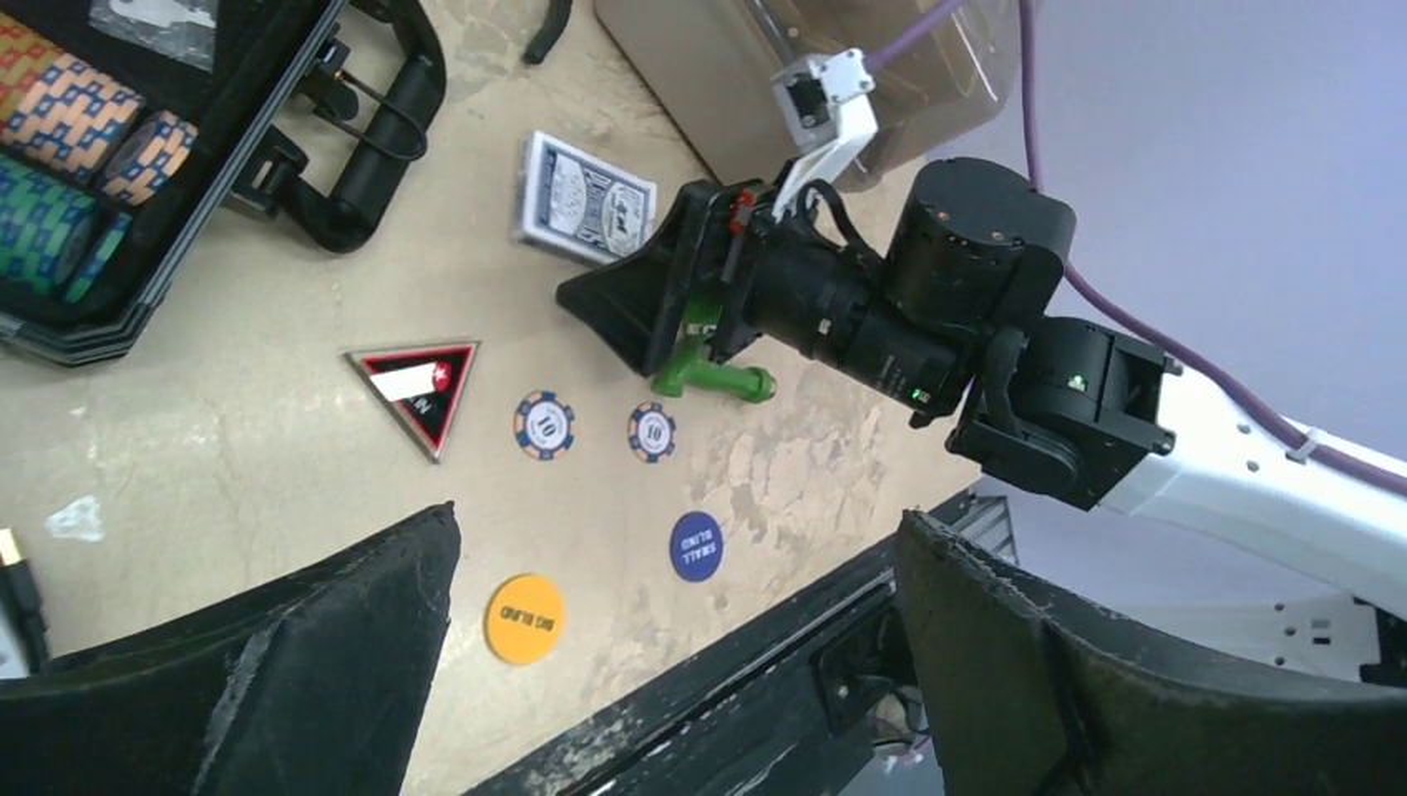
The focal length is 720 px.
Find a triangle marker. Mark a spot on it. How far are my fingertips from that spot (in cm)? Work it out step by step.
Where the fingertips would meet: at (675, 521), depth: about 14.8 cm
Triangle marker: at (417, 373), depth: about 36.2 cm
Ahead = object depth - fingertip depth = 36.2 - 14.8 = 21.4 cm
Right of the fingertips: about -14.3 cm
Down from the fingertips: about -4.0 cm
Total distance = sqrt(ahead^2 + right^2 + down^2) = sqrt(21.4^2 + (-14.3)^2 + (-4.0)^2) = 26.0 cm
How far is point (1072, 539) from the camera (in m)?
0.799
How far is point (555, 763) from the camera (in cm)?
40.0
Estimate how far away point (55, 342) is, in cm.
23.2
